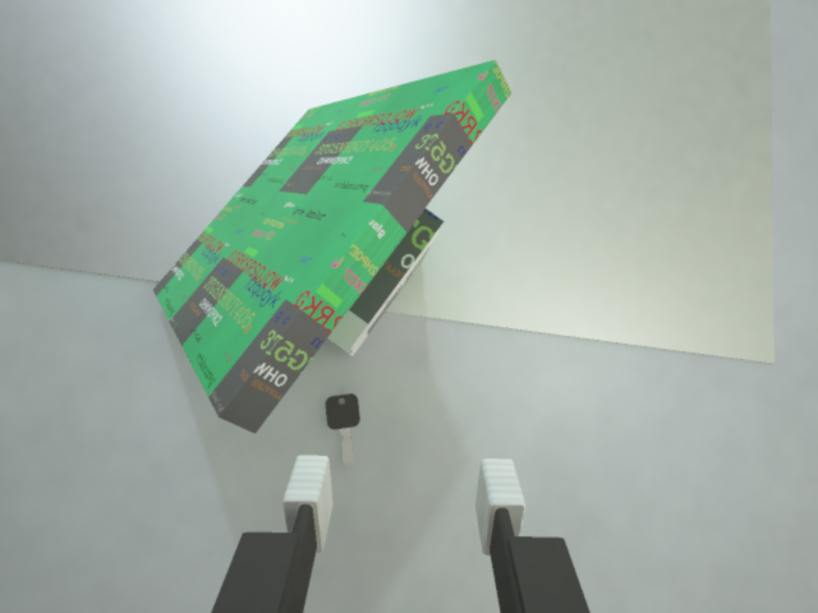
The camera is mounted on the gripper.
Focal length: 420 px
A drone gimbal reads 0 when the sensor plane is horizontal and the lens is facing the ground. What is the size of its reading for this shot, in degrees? 10
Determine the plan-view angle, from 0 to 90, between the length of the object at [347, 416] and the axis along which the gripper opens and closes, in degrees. 82
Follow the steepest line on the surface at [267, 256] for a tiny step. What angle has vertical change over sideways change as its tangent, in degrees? 52
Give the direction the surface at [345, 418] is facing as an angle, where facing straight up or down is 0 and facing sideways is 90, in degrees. 0
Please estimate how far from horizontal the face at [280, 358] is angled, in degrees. 38
